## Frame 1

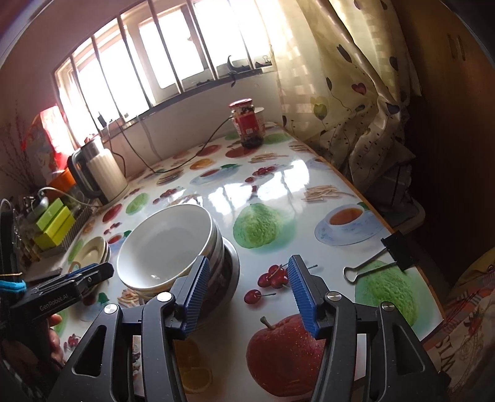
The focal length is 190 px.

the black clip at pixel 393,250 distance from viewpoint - 16.7 centimetres
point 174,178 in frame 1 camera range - 51.0 centimetres
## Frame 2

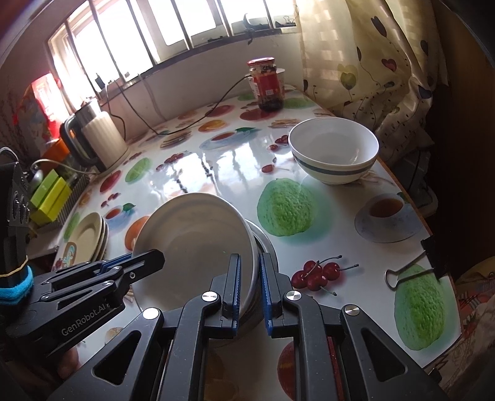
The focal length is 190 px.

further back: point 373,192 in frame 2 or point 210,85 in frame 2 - Point 210,85 in frame 2
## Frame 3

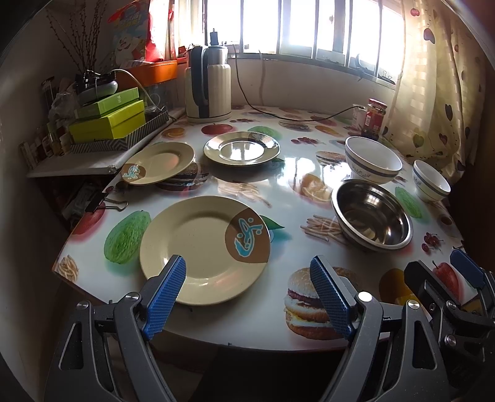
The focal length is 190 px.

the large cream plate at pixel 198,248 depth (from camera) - 20.7 centimetres
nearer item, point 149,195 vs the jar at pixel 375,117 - Point 149,195
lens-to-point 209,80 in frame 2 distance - 53.3 centimetres
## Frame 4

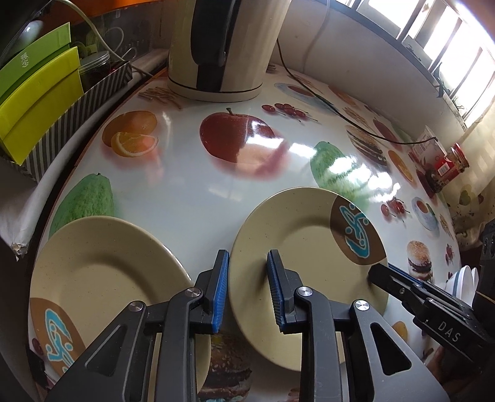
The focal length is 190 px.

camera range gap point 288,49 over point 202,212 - 16.5 centimetres
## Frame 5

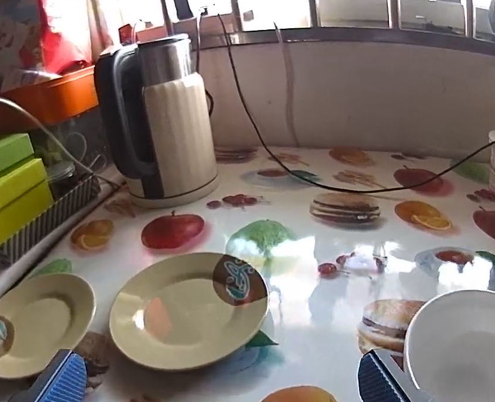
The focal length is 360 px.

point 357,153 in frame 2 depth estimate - 20.3 centimetres
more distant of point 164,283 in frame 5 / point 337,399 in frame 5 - Point 164,283 in frame 5
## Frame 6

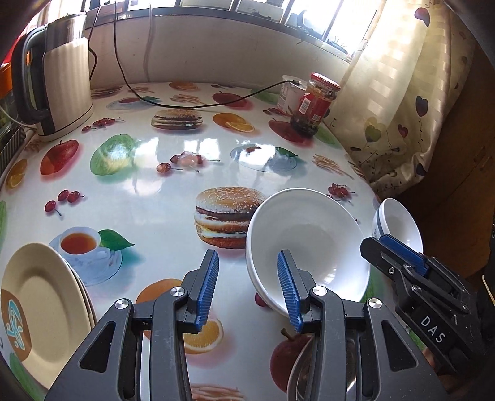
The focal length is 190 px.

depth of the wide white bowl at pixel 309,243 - 16.1 centimetres
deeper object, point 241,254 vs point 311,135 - Point 311,135
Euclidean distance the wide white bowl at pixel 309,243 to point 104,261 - 19.7 centimetres
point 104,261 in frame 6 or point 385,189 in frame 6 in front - Point 104,261 in frame 6
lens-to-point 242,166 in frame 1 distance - 43.9 centimetres
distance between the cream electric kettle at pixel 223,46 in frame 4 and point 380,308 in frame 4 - 26.0 centimetres
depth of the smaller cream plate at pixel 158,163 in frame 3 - 33.2 centimetres
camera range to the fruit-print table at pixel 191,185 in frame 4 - 15.1 centimetres
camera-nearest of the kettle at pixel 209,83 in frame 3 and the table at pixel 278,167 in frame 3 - The table
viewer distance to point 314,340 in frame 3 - 13.3 centimetres
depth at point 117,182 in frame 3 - 30.4 centimetres
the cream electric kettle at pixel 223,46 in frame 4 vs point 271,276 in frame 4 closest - Point 271,276 in frame 4
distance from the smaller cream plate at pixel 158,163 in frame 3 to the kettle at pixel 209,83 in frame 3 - 28.3 centimetres
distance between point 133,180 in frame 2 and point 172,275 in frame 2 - 32.4 centimetres
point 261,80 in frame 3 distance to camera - 61.6 centimetres
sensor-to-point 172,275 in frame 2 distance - 15.1 centimetres
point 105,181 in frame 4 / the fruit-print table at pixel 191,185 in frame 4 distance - 8.1 centimetres
